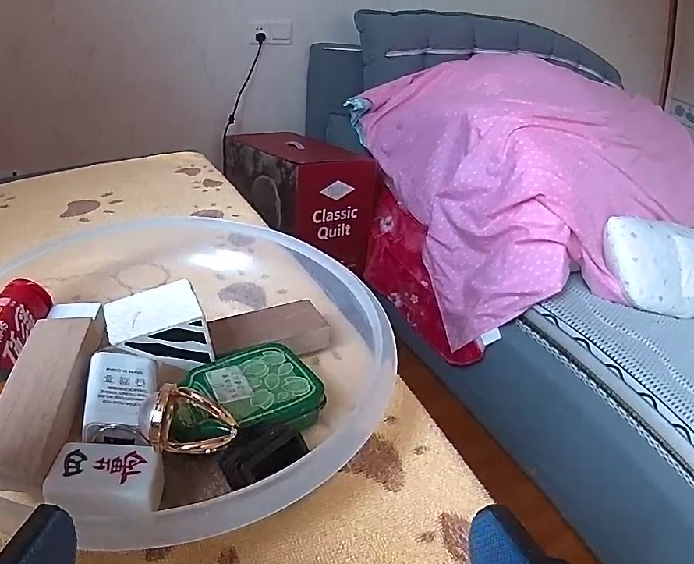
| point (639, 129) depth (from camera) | 142.4cm. |
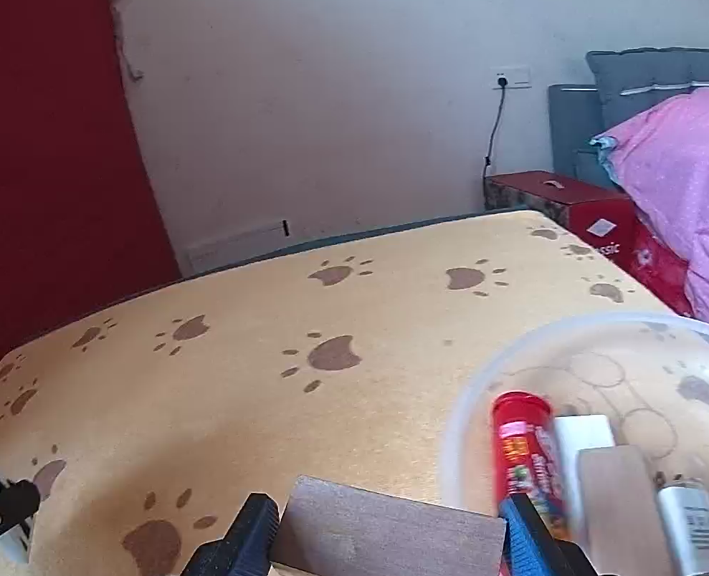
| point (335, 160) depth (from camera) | 159.0cm. |
